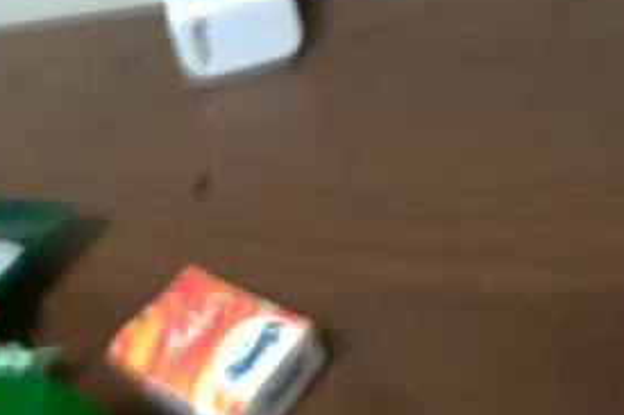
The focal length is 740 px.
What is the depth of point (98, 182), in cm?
45.9
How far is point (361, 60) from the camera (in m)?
0.502
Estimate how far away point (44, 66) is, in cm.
63.4
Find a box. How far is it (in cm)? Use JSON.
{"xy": [218, 350], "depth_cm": 28.3}
